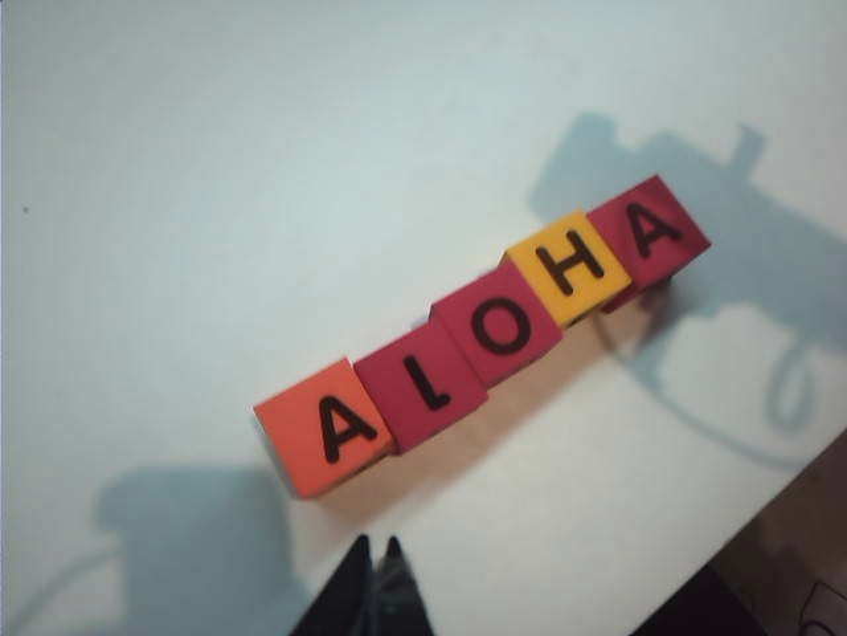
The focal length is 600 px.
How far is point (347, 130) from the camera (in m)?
0.39
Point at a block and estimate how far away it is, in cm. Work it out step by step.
Location: (324, 427)
Opposite edges: (278, 455), (372, 403)
Apparent span = sqrt((372 - 278)^2 + (455 - 403)^2) = 107 px
Real span: about 5.0 cm
Depth = focal length * real span / apparent span = 600 * 5.0 / 107 = 28.0 cm
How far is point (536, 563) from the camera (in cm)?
32.3
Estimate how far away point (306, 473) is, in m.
0.28
